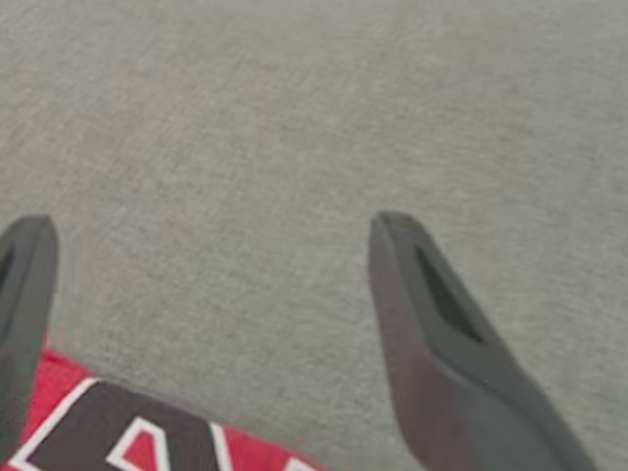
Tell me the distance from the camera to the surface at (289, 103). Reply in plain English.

11.9 inches, roughly.

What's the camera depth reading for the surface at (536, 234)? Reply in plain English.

The camera is 10.4 inches from the surface at (536, 234).

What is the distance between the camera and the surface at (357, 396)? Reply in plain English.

Maybe 9.2 inches.

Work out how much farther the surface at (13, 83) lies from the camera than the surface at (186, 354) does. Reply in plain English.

About 3.1 inches further away.

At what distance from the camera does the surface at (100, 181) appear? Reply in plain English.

That's 11.0 inches.

